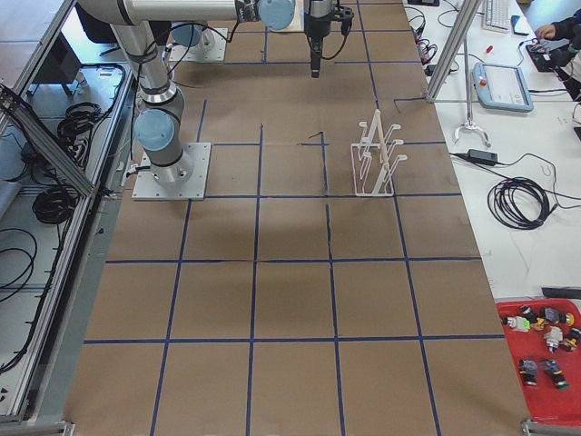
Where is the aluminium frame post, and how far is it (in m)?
(448, 54), 1.219 m
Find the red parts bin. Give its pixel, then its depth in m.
(543, 335), 1.000 m
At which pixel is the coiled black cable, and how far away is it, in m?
(515, 203), 1.216 m
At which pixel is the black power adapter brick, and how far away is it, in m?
(481, 156), 1.338 m
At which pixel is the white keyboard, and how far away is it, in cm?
(495, 18), 176.7 cm
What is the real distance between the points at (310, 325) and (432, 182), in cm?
67.0
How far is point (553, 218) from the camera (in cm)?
120.9
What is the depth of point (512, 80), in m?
1.533
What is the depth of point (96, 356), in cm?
92.8
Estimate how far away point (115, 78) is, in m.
2.463
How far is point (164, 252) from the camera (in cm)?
108.0
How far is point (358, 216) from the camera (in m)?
1.139
